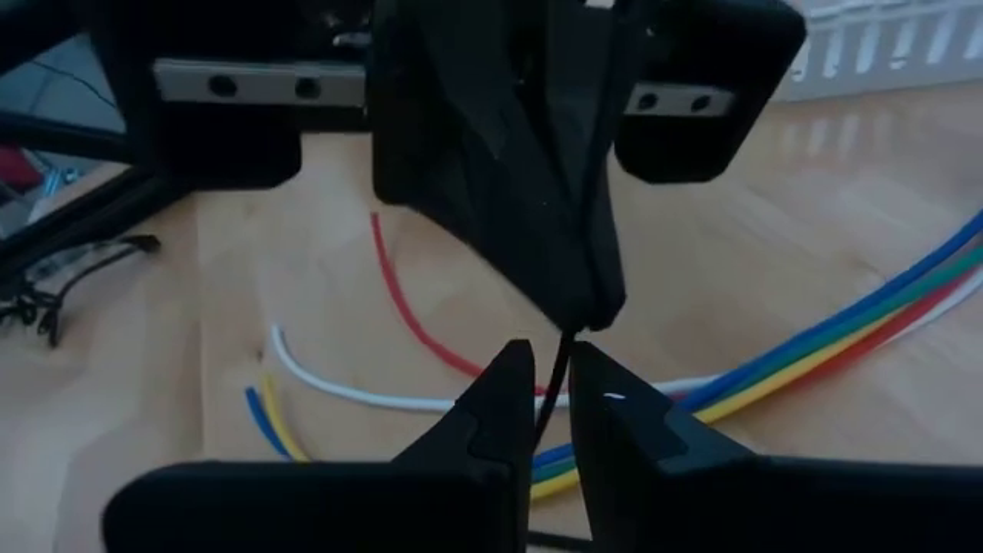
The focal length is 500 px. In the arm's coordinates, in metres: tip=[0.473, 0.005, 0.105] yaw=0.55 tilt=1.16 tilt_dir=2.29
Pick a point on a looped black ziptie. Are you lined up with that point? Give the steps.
Looped black ziptie: pixel (33, 306)
Where the gripper would land if it went straight down: (627, 516)
Offset right in the picture ≈ -0.392 m
Offset up in the picture ≈ 0.175 m
Picture right, in the arm's axes = (cos(yaw), sin(yaw)) = (cos(0.55), sin(0.55)) = (0.853, 0.523)
Picture up, in the arm's axes = (-sin(yaw), cos(yaw)) = (-0.523, 0.853)
Move = offset right × picture right + offset up × picture up = -0.392 × (0.853, 0.523) + 0.175 × (-0.523, 0.853) = (-0.426, -0.056) m
Goal = tip + move = (0.473, 0.005) + (-0.426, -0.056) = (0.047, -0.051) m
Distance to move = √((-0.426)² + (-0.056)²) = 0.430 m
Lined up (within 0.02 m)? 0.430 ≥ 0.02, so no
